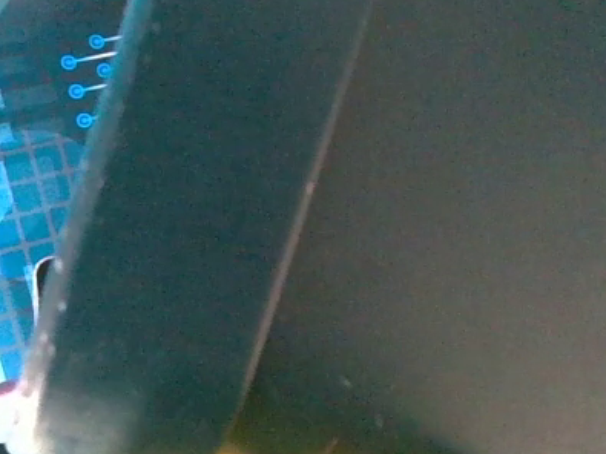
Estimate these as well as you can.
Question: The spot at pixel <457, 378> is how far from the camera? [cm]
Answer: 6.3 centimetres

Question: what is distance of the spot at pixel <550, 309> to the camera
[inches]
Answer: 2.5 inches

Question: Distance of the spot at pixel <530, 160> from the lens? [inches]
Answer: 2.4 inches

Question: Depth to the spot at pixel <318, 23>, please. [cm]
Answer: 5.2 centimetres

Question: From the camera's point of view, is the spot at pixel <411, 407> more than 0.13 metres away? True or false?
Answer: False

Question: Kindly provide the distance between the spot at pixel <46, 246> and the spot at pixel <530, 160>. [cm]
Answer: 72.2 centimetres

